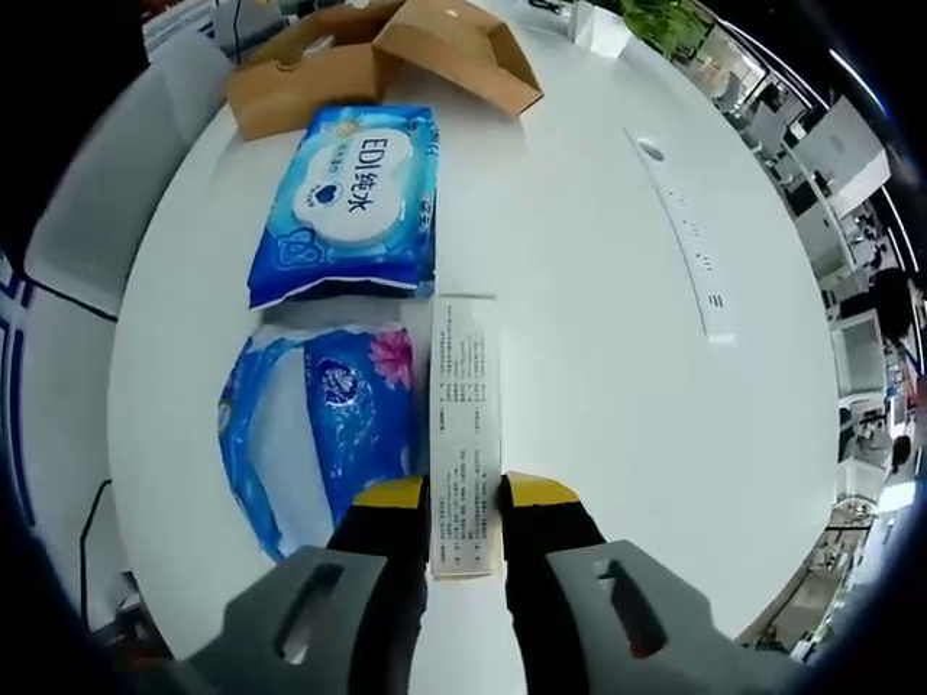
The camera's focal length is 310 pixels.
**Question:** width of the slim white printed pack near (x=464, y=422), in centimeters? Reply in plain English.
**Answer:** Edge to edge, the slim white printed pack near (x=464, y=422) spans 2.7cm.

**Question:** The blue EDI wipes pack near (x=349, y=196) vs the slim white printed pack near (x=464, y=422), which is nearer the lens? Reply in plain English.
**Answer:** Between the blue EDI wipes pack near (x=349, y=196) and the slim white printed pack near (x=464, y=422), the lens is nearest to the slim white printed pack.

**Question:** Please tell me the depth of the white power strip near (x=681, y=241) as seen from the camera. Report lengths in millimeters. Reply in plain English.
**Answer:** Seen from the camera, the white power strip near (x=681, y=241) lies at a depth of 241mm.

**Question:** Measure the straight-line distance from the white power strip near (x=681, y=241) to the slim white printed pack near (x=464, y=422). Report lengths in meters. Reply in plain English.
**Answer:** The segment joining the white power strip near (x=681, y=241) and the slim white printed pack near (x=464, y=422) has a length of 0.287m.

